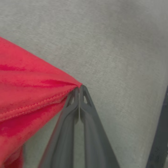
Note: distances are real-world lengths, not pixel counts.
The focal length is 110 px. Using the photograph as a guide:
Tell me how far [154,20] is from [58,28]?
170 millimetres

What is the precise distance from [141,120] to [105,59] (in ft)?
0.312

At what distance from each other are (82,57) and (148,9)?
0.533ft

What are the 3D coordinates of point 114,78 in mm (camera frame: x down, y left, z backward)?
(-8, -42, -160)

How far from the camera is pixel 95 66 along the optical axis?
0.163 metres

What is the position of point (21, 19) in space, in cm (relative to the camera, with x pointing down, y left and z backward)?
(-11.1, 10.7, -19.1)

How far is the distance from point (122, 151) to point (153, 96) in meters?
0.081

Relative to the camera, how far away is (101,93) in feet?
0.503

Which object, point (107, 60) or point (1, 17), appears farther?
point (1, 17)

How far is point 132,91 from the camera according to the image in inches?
6.10

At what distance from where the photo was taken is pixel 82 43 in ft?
0.567

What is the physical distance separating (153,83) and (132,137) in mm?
79

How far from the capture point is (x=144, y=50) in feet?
0.578

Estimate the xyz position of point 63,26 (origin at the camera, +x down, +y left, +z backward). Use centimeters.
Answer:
(-9.4, 3.3, -18.3)

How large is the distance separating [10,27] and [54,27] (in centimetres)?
7.5

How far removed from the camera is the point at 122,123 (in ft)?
0.467

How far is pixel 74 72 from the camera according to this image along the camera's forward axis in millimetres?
159

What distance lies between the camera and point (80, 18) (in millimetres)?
188

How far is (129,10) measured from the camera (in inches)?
7.94

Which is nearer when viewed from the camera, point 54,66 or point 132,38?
point 54,66
